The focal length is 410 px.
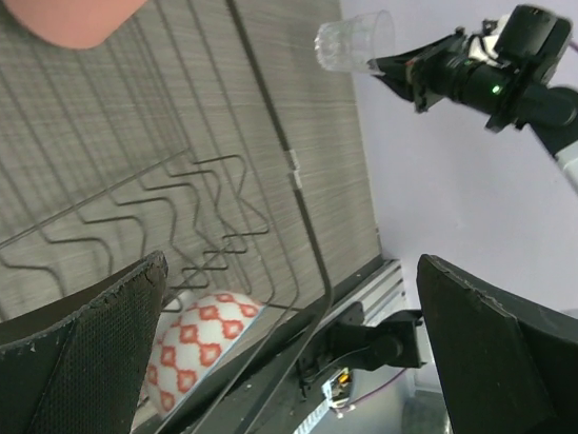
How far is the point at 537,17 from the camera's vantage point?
426 mm

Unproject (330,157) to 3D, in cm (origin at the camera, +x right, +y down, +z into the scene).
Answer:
(6.7, -9.7, 67.4)

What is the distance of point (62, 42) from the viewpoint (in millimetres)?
308

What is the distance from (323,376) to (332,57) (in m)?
0.46

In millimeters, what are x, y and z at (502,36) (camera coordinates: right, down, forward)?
(240, -203, 448)

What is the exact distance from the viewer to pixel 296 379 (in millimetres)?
547

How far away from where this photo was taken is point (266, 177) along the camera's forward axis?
1.760ft

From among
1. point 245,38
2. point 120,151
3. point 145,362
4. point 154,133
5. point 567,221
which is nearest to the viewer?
point 145,362

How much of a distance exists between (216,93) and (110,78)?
131mm

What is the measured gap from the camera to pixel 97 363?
0.10m

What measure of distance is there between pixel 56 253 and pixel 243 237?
211 mm

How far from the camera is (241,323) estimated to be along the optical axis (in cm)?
30.8

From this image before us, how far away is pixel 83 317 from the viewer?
0.293ft

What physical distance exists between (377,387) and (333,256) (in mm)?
275

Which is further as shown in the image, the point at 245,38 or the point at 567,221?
the point at 567,221

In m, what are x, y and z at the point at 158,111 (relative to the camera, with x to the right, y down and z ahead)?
(-0.128, -0.104, 0.408)

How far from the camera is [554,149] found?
1.385ft

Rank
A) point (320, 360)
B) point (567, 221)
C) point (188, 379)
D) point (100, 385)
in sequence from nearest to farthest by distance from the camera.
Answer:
point (100, 385) < point (188, 379) < point (320, 360) < point (567, 221)

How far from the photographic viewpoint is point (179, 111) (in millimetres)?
429

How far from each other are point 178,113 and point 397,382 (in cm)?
66.9

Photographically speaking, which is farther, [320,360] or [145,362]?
[320,360]

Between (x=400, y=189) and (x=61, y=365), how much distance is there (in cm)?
82.5

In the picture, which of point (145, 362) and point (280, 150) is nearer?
point (145, 362)
